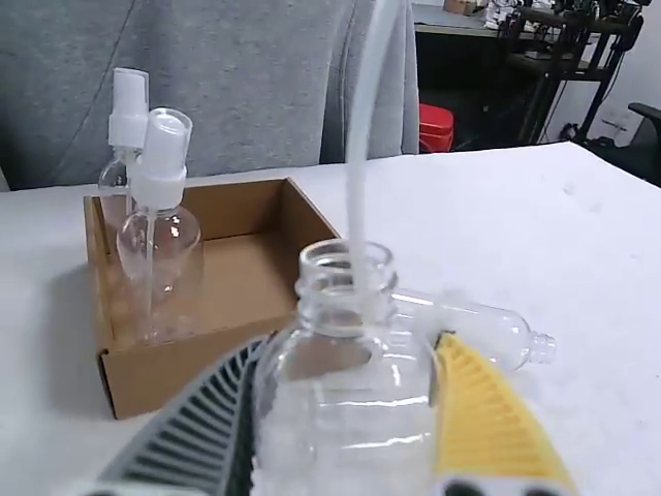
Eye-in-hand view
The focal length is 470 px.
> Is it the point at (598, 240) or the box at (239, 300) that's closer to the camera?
the box at (239, 300)
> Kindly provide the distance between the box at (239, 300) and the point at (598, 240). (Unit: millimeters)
~365 mm
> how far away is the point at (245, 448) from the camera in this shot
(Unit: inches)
~3.5 in
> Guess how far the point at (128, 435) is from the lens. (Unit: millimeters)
~240 mm
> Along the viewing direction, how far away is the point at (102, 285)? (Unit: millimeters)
~280 mm
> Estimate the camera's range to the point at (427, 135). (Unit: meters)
~1.573 m
